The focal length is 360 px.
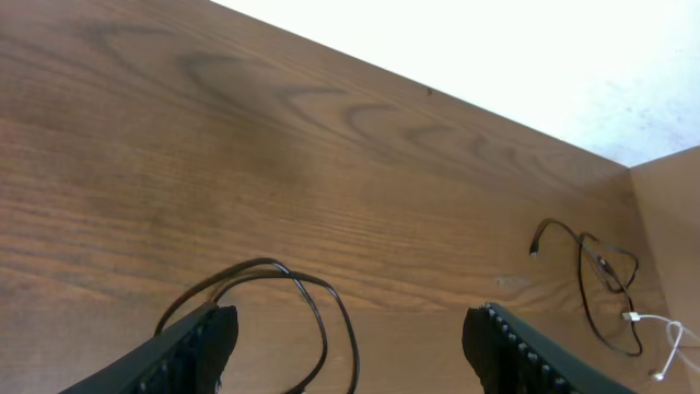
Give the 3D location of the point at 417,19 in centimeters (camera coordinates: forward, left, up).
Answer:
(45.7, -8.4, 23.0)

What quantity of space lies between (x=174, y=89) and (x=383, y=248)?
29.8cm

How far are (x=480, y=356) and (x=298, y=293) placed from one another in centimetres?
30.0

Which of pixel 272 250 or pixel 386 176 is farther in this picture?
pixel 386 176

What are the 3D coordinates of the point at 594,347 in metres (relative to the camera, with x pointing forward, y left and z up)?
(0.596, -0.410, -0.255)

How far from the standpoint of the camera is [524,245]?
58.5 centimetres

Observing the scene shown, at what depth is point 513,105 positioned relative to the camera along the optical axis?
63.7 centimetres

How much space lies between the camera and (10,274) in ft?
0.884

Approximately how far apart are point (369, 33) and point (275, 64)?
0.135 m

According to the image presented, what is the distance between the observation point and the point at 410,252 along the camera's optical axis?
46.5cm

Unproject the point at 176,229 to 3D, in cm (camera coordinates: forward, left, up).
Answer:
(33.6, 16.7, -3.0)

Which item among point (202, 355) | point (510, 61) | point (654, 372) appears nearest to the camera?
point (202, 355)

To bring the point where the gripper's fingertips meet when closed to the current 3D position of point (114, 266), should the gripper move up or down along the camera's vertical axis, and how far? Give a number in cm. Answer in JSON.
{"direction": "down", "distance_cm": 2.6}

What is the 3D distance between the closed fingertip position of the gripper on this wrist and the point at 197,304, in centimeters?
27.9

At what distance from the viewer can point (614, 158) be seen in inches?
32.83

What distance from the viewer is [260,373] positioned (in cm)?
33.5

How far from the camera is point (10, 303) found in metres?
0.265

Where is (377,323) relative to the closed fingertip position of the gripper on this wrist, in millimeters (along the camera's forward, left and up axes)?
(315, -30, -112)

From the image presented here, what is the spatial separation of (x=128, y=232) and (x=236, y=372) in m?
0.161

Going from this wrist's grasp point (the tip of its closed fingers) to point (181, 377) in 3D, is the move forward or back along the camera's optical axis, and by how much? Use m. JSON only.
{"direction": "back", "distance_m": 0.019}

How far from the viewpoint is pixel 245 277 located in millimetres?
354

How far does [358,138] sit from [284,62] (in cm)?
13.5

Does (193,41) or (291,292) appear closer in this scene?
(291,292)

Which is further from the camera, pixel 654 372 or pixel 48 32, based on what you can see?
pixel 654 372

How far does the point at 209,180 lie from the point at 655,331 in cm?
88.1

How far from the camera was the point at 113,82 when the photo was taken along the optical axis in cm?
34.7

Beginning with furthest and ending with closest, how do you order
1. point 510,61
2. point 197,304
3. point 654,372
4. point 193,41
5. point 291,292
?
point 654,372 > point 510,61 > point 193,41 > point 291,292 > point 197,304
